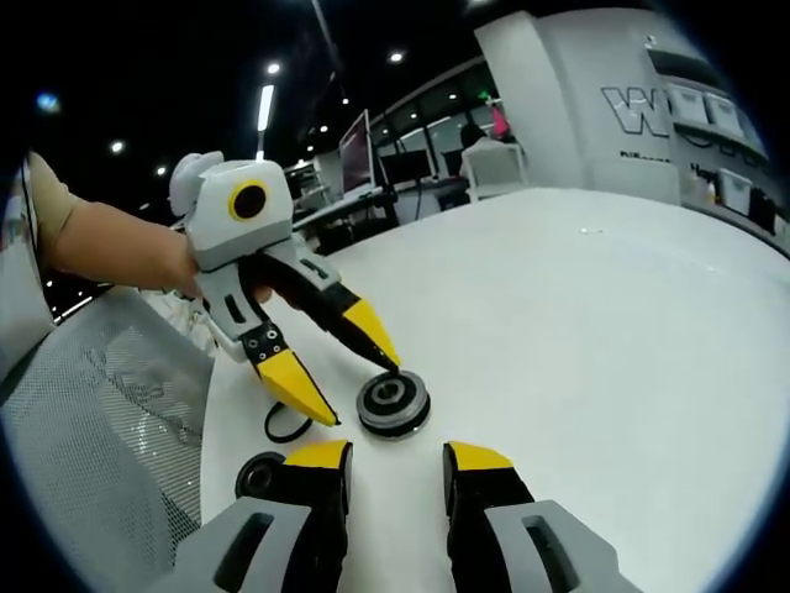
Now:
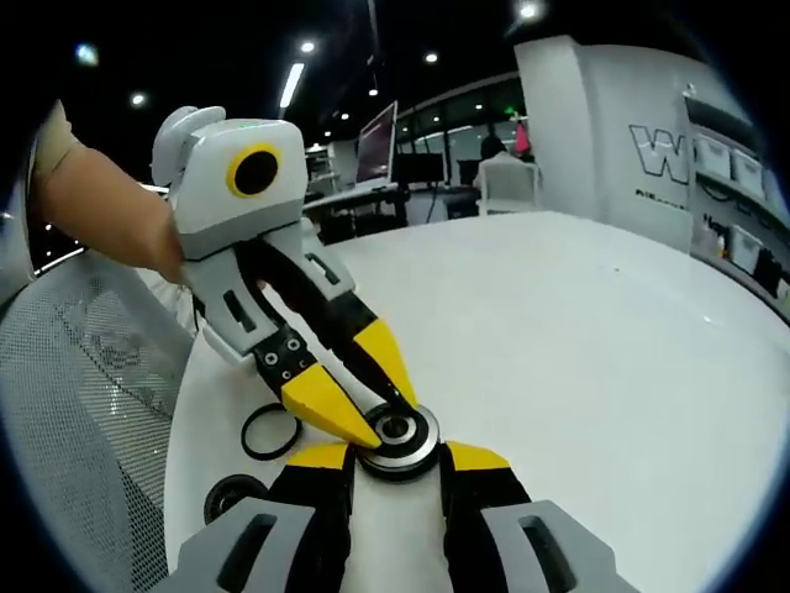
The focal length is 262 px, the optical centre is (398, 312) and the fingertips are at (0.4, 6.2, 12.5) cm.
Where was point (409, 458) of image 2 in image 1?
[401, 414]
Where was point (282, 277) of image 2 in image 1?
[282, 281]
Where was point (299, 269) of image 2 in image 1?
[295, 272]
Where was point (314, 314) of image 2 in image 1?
[311, 305]
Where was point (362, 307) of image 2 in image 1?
[348, 292]
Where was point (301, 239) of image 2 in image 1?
[295, 249]
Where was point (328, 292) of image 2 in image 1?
[320, 284]
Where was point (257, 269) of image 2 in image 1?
[261, 278]
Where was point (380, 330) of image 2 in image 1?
[364, 307]
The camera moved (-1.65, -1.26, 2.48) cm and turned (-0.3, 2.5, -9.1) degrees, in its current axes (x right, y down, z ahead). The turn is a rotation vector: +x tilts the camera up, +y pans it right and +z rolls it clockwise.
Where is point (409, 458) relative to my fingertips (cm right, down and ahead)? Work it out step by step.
In image 1: (401, 414)
Lens distortion: too large to triangulate
Estimated depth ≈ 10.4 cm
Right of the camera ≈ 0.5 cm
Down from the camera ≈ 6.5 cm
Offset = (right, down, depth) - fingertips = (0.5, 6.5, 10.4) - (0.4, 6.2, 12.5) = (0.1, 0.3, -2.1) cm
Is that point where the fingertips would close? yes
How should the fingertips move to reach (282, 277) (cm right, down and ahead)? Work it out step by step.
In image 1: (282, 281)
Lens distortion: too large to triangulate
Estimated depth ≈ 14.3 cm
Right of the camera ≈ -6.9 cm
Down from the camera ≈ -2.1 cm
Offset = (right, down, depth) - fingertips = (-6.9, -2.1, 14.3) - (0.4, 6.2, 12.5) = (-7.3, -8.3, 1.8) cm
Is that point where the fingertips would close? no
